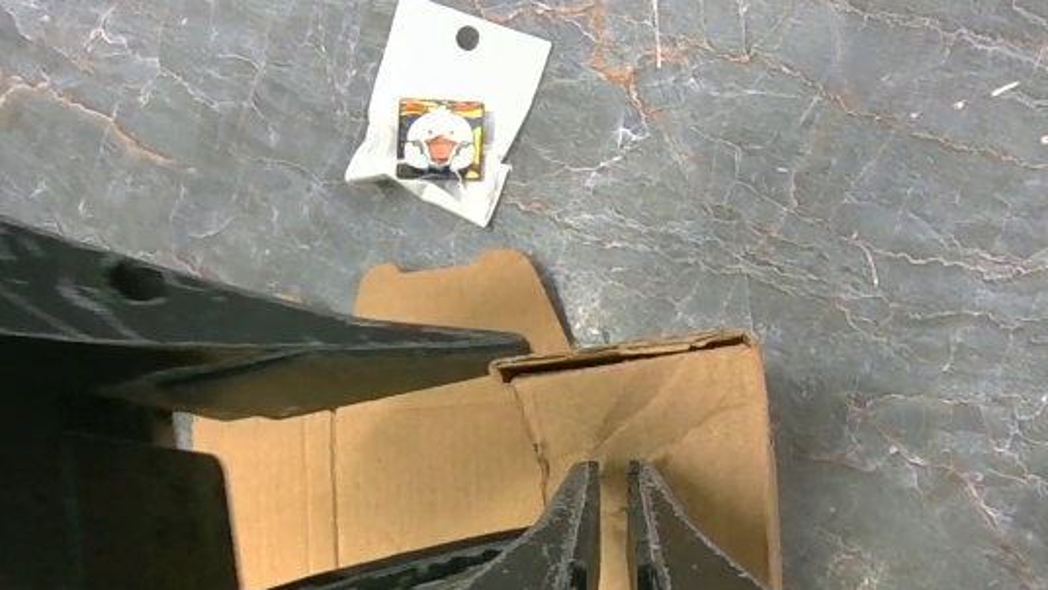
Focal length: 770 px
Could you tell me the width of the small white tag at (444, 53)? 2.0 in
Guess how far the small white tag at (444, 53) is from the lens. 9.8 in
